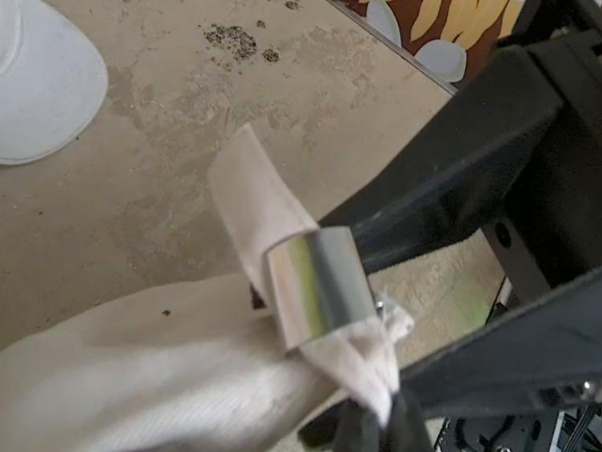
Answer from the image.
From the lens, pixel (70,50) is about 50 centimetres away.
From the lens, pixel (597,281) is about 10 centimetres away.
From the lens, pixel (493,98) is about 12 centimetres away.
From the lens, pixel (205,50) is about 57 centimetres away.
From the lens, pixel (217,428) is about 11 centimetres away.
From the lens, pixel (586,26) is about 12 centimetres away.
